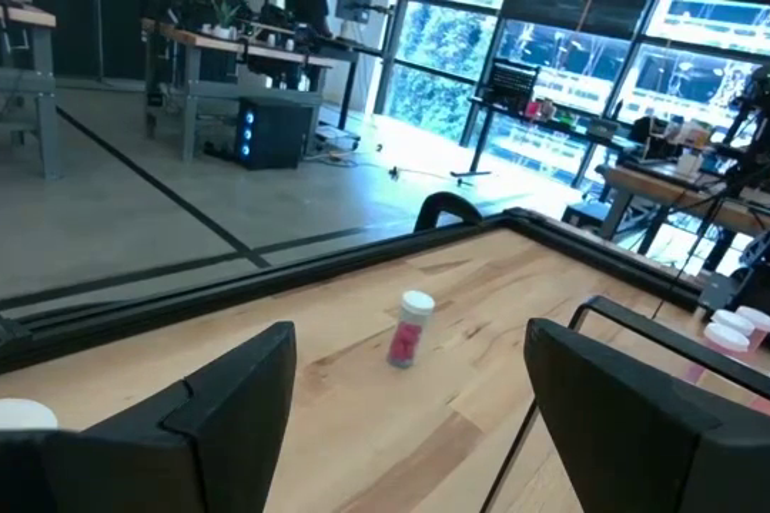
Q1. To have a horizontal scan of the image reach the small white cap near (x=415, y=299) before the larger white cap near (x=3, y=413), should it begin at the right or left edge?
a: right
b: left
A1. a

Q2. Suppose the frame gets spun around a half turn. Would the larger white cap near (x=3, y=413) then be to the left or right of the small white cap near (x=415, y=299)?
a: left
b: right
A2. b

Q3. Is the sign of range_to(the small white cap near (x=415, y=299)) minus range_to(the larger white cap near (x=3, y=413)) negative or positive?
a: negative
b: positive
A3. b

Q4. Would the lens need a longer focus distance for the larger white cap near (x=3, y=413) than for the small white cap near (x=415, y=299)?
a: no
b: yes
A4. a

